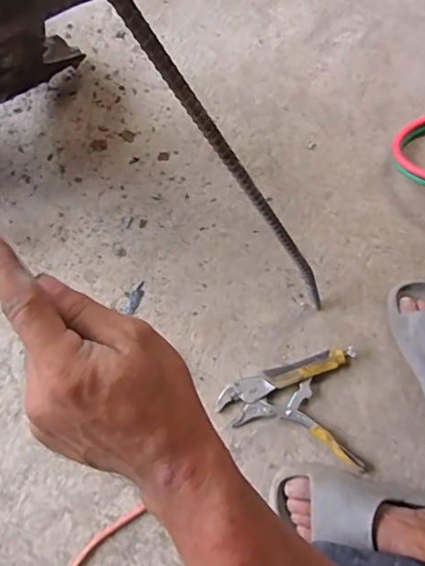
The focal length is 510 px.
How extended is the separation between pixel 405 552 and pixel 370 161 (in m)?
0.592

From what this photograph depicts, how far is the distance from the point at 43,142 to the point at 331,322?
24.20 inches

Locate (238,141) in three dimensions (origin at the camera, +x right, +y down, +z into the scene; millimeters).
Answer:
(48, -262, 907)

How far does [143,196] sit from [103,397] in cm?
66.7

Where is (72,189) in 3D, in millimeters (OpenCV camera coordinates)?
(-253, -173, 912)

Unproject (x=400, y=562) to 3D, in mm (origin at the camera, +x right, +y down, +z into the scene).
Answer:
(208, 304, 600)

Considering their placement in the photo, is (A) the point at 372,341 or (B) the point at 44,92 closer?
(A) the point at 372,341

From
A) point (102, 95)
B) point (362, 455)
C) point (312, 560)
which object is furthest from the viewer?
point (102, 95)

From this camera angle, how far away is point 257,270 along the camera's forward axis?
0.851 meters

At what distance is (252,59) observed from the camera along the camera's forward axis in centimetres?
95.4

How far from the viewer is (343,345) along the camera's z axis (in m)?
0.802

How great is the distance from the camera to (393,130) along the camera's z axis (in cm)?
89.7

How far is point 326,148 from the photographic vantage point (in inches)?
35.34

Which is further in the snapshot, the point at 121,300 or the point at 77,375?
the point at 121,300

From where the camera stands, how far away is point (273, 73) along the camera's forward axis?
3.097 ft

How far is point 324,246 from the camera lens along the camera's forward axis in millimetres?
849

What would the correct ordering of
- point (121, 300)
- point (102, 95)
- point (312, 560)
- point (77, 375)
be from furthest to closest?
point (102, 95)
point (121, 300)
point (312, 560)
point (77, 375)

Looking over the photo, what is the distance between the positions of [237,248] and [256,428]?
0.285 m

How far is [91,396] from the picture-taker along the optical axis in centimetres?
26.6

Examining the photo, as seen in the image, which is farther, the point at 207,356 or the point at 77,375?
the point at 207,356

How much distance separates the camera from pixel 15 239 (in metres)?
0.895

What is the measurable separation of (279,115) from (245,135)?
3.01 inches

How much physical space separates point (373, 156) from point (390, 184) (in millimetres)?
61
